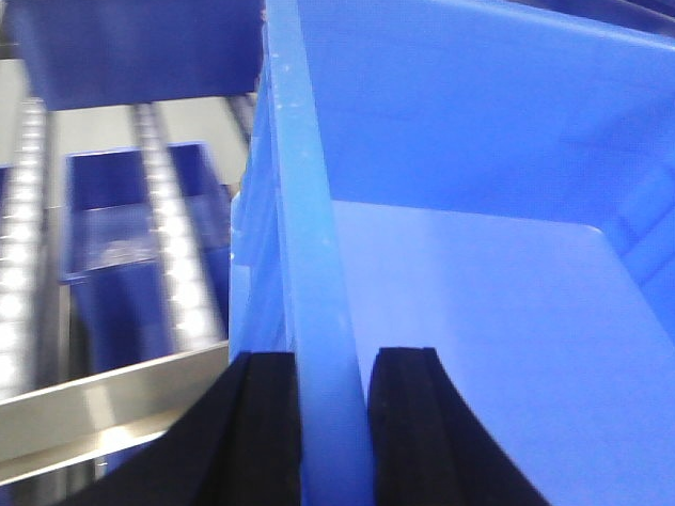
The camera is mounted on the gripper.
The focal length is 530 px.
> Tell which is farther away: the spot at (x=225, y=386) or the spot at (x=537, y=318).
The spot at (x=537, y=318).
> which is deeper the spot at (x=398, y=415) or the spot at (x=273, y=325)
The spot at (x=273, y=325).
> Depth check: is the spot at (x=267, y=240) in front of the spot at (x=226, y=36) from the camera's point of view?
Yes.
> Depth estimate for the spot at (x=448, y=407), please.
About 9.2 cm.
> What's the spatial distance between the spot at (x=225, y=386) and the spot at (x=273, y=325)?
About 9.2 cm.
